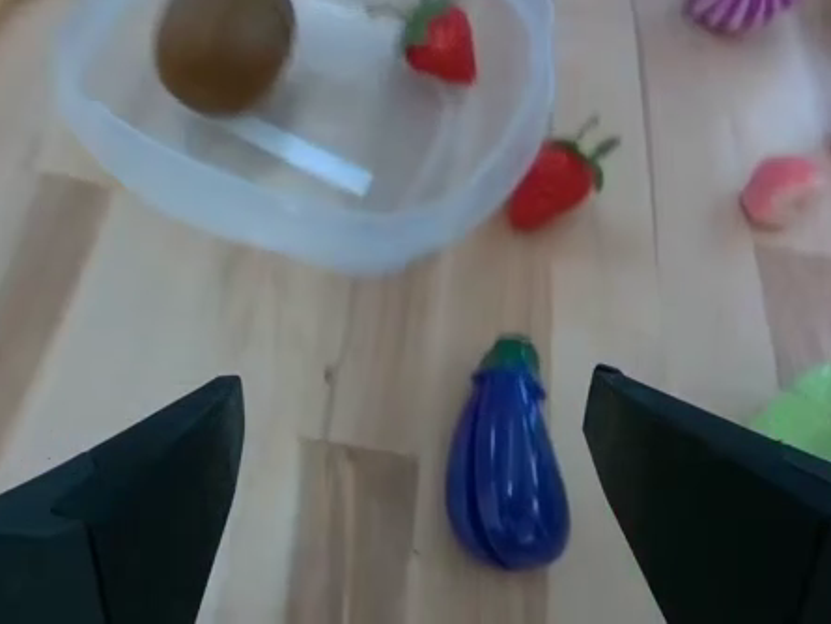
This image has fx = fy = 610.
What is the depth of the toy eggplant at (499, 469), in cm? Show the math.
Physical size: about 5.9 cm
Opposite edges: (479, 367), (519, 568)
Size in pixels = sqrt((519 - 479)^2 + (568 - 367)^2) = 205 px
Depth = focal length * physical size / size in pixels = 610 * 5.9 / 205 = 17.6 cm
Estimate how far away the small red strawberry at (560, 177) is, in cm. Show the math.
Physical size: about 2.7 cm
Opposite edges: (540, 147), (578, 203)
Size in pixels = sqrt((578 - 540)^2 + (203 - 147)^2) = 68 px
Depth = focal length * physical size / size in pixels = 610 * 2.7 / 68 = 24.2 cm
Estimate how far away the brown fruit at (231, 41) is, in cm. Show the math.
Physical size: about 4.6 cm
Opposite edges: (166, 9), (282, 66)
Size in pixels = sqrt((282 - 166)^2 + (66 - 9)^2) = 129 px
Depth = focal length * physical size / size in pixels = 610 * 4.6 / 129 = 21.8 cm
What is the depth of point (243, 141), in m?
0.25
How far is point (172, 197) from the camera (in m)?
0.19
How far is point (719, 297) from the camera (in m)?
0.24
